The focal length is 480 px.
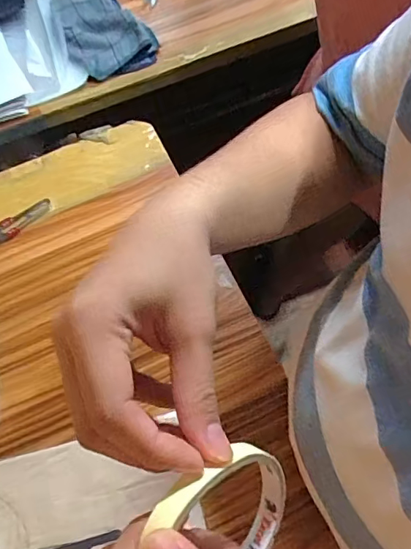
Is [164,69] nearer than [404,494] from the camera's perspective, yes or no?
No

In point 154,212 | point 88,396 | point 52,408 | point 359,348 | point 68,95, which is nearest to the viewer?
point 88,396

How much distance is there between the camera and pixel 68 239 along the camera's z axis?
2.044 ft

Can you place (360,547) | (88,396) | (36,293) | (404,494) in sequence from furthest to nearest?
(36,293), (360,547), (404,494), (88,396)

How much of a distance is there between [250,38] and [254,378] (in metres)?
0.533

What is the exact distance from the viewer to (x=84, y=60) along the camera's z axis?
72.2cm

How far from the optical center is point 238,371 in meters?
0.558

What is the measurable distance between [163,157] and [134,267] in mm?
469

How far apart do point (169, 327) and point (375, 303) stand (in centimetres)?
16.4

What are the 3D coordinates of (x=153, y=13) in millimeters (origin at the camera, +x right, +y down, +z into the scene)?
(-86, -425, 782)

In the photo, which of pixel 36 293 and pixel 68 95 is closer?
pixel 36 293

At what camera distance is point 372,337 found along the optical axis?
1.103 feet

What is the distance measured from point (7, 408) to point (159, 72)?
1.722ft

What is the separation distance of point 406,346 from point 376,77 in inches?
7.05

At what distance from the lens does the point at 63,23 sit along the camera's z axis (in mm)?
742

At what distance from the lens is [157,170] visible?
659 mm

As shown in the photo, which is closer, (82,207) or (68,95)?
(82,207)

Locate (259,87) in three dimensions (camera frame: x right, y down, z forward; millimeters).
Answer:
(90, -315, 814)

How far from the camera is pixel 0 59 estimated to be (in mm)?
755

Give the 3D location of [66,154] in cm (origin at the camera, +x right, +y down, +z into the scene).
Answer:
(-19.5, -16.9, 67.2)

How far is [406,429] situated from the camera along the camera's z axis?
0.961 feet

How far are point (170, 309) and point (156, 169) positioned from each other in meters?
0.462

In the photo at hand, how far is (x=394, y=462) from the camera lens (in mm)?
308
